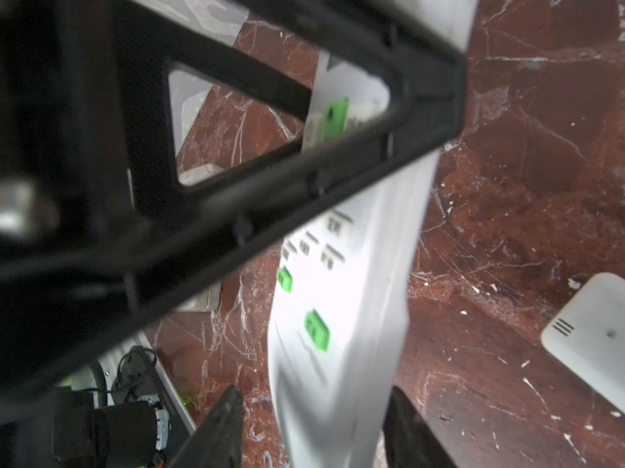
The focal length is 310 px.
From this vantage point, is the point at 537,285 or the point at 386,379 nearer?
the point at 386,379

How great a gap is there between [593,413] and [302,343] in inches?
7.67

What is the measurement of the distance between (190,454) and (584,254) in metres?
0.23

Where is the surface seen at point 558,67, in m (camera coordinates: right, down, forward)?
(0.177, -0.112, 0.224)

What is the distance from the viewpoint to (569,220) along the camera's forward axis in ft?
0.67

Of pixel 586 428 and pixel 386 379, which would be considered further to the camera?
pixel 586 428

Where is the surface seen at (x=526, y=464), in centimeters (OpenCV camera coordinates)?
(12.4, 12.6, 18.9)

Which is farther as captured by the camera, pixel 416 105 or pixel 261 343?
pixel 261 343

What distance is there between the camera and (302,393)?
0.09 meters

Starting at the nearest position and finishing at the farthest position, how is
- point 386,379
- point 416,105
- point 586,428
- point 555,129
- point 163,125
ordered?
point 416,105, point 386,379, point 163,125, point 586,428, point 555,129

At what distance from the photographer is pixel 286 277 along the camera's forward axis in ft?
0.32

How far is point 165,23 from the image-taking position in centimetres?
9.1

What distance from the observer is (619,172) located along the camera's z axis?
0.19 metres

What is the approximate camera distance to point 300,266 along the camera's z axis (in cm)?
9.2

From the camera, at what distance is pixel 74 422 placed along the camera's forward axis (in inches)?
10.55

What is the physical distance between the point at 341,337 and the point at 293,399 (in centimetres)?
3.0

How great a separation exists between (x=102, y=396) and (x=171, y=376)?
10.3 cm

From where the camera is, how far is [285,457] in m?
0.27

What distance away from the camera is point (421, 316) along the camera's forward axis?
238 millimetres

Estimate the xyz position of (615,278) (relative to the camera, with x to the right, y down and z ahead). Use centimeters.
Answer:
(16.7, 2.3, 17.6)

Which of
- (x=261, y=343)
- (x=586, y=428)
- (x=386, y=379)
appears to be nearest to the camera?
(x=386, y=379)

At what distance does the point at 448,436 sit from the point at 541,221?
14.7 cm

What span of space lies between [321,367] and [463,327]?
0.18 metres
